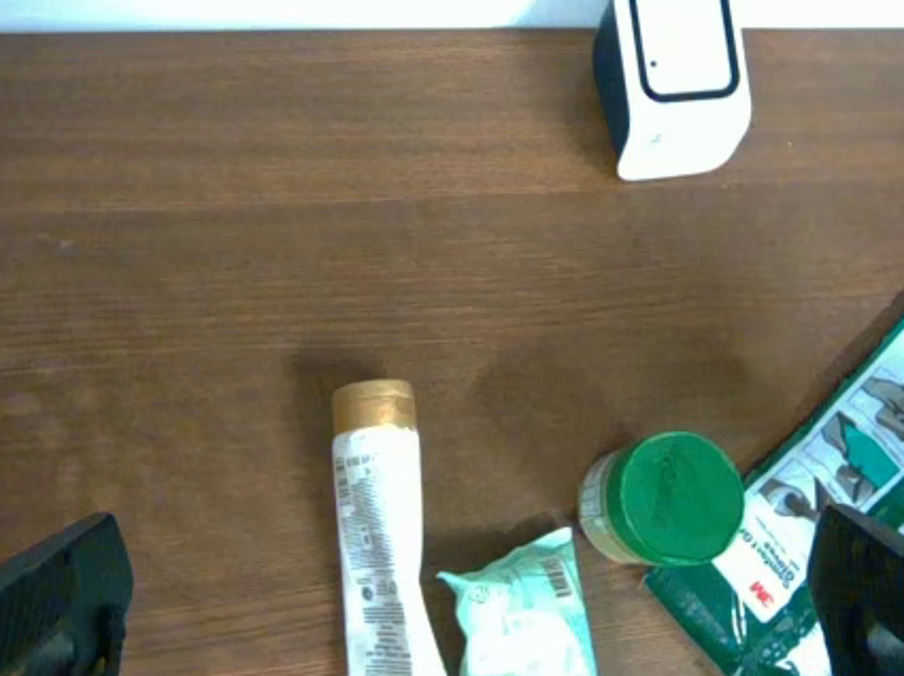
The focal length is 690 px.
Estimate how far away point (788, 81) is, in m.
0.57
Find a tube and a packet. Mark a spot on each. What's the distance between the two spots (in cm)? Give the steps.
Tube: at (375, 449), depth: about 37.2 cm
Packet: at (522, 602), depth: about 36.6 cm
Offset across the image: about 11.2 cm
Depth offset = 37.2 - 36.6 = 0.6 cm
Total distance = sqrt(offset across the image^2 + depth offset^2) = sqrt(11.2^2 + 0.6^2) = 11.2 cm
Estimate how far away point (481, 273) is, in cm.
47.1
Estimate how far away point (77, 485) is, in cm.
39.2
